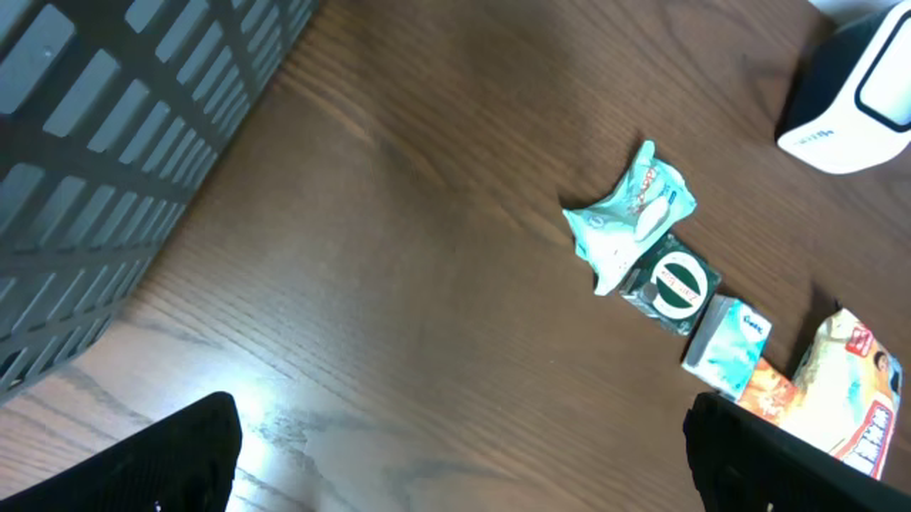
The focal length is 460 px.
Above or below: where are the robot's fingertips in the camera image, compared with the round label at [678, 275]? Below
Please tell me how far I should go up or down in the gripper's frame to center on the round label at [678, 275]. 4.3 inches down
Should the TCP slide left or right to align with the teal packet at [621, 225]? Right
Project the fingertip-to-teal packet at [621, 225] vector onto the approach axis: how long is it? 10.5 inches
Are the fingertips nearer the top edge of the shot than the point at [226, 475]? Yes
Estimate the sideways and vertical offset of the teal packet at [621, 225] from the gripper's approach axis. 5.0 inches right / 2.6 inches down
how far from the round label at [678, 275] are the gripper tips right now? 13.4 inches
